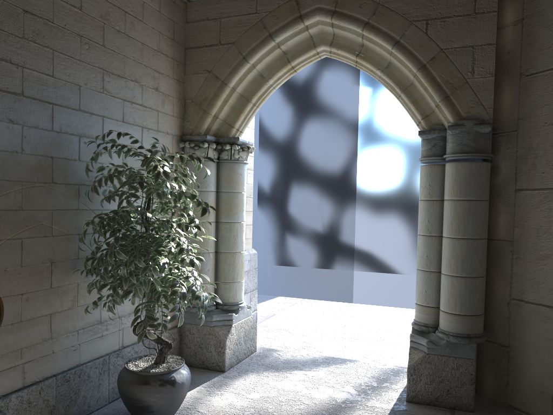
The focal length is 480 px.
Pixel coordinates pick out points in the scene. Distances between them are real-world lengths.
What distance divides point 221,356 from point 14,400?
1491 mm

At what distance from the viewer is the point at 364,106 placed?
4.96 metres

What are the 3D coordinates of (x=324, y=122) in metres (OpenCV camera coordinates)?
(0.52, -1.15, 5.11)

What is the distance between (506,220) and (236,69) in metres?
2.08

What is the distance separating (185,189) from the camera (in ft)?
9.25

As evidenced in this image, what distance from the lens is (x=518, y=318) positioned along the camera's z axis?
2914 mm

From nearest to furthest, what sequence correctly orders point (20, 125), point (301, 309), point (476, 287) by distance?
1. point (20, 125)
2. point (476, 287)
3. point (301, 309)

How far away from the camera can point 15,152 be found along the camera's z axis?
2.26m

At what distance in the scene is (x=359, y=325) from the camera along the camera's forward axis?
503 centimetres

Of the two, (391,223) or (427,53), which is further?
(391,223)

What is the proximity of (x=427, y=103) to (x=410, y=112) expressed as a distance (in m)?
0.13

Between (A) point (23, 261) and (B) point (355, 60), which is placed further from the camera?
(B) point (355, 60)

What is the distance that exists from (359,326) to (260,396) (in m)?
2.13

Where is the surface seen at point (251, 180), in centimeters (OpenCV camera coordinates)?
(-25, -50, 479)

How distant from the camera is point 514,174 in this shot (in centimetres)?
294

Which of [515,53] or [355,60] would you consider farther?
[355,60]

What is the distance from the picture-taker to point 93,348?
2788mm

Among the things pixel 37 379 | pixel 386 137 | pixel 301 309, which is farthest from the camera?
pixel 301 309

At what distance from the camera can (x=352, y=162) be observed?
5.02m

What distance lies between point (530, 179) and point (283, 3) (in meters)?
1.97

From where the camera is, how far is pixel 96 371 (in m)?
2.80

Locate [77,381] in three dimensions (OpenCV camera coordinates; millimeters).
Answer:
(-1105, 843, 2656)

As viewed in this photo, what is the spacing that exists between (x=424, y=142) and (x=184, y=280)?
1.80 m
